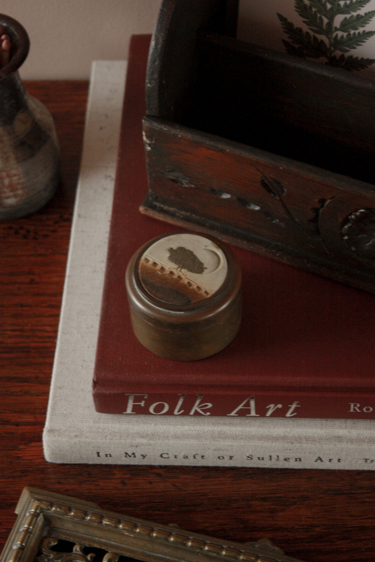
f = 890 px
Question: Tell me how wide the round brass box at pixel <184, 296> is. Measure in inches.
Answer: 2.1 in

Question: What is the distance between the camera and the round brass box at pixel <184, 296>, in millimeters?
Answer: 410 mm

